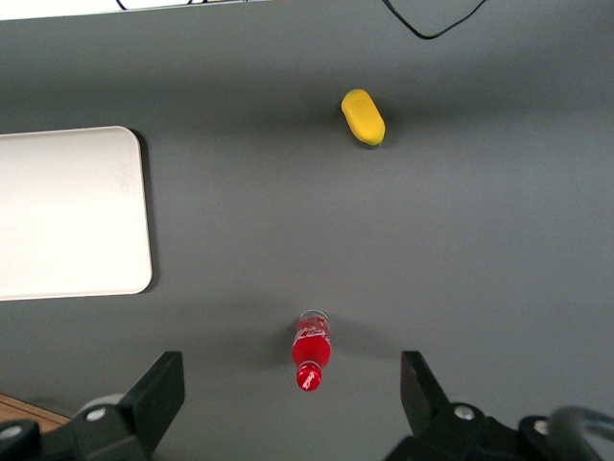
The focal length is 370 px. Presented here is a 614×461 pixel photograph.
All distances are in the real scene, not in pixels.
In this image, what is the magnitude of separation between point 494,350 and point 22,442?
635mm

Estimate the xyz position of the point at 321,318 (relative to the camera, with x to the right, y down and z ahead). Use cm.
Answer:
(1.6, 13.6, 57.6)

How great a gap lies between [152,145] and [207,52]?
0.555 feet

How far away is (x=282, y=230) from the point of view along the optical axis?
587 millimetres

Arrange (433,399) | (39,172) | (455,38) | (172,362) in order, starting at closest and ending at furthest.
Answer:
(433,399)
(172,362)
(455,38)
(39,172)

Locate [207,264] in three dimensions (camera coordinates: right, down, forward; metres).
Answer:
(-0.167, 0.054, 0.595)

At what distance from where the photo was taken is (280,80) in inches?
22.41

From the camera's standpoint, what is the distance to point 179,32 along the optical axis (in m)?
0.569

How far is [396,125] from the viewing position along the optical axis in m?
0.569

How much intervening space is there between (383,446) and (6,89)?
0.840 meters

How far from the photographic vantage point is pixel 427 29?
0.557 metres

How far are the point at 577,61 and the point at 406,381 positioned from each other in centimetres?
63.5

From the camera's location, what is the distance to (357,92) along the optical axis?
52.7cm

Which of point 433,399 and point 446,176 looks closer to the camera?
point 433,399

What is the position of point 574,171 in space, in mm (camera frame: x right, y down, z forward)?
(405, -92, 565)

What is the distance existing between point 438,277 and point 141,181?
49.6cm

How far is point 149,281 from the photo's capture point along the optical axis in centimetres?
59.7

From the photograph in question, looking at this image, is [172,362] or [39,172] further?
[39,172]

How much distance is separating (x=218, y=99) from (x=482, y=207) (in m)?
0.444

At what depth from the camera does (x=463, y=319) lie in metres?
0.588

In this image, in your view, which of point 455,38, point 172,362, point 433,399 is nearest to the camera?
point 433,399

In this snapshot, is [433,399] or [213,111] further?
[213,111]

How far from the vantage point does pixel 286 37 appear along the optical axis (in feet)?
1.851
